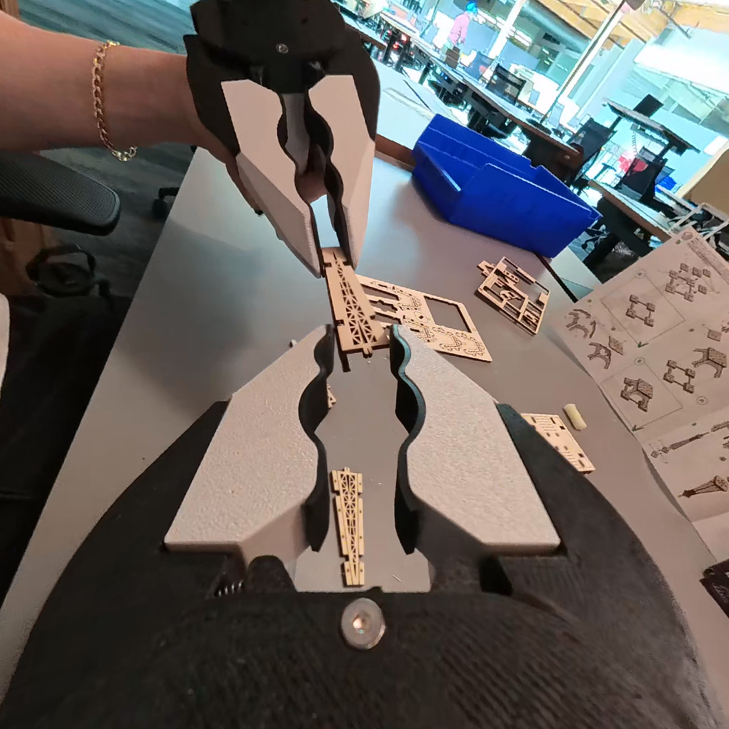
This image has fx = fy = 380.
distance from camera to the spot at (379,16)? ~169.7 inches.
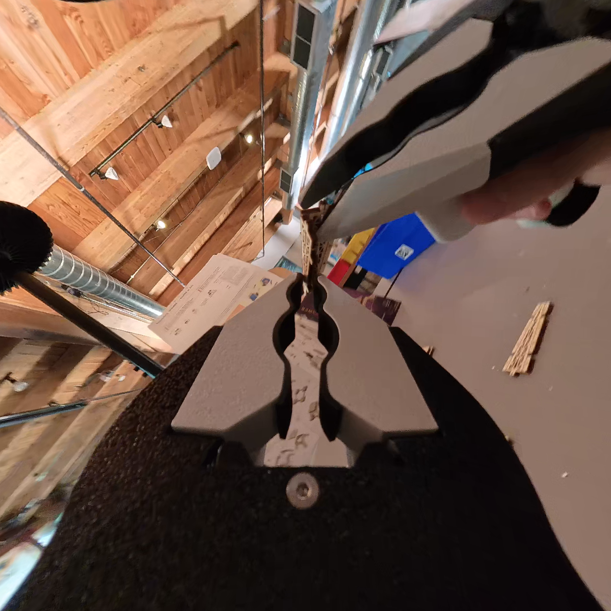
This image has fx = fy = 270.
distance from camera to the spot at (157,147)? ~127.7 inches.
